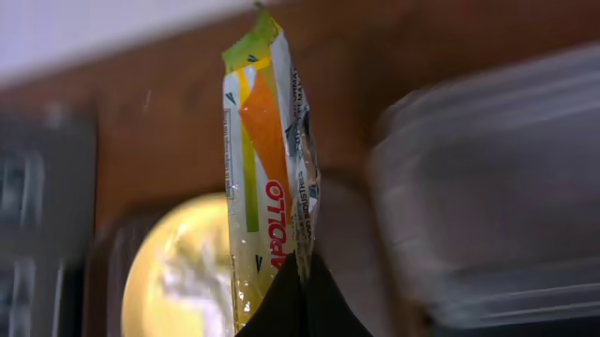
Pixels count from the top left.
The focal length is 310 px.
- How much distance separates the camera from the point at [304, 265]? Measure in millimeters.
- 81 mm
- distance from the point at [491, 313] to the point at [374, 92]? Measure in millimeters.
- 217 mm
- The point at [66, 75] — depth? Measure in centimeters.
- 41.1 cm
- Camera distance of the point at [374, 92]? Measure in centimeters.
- 30.7 cm
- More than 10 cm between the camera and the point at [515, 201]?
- yes
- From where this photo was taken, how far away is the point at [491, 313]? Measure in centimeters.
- 23.8 cm
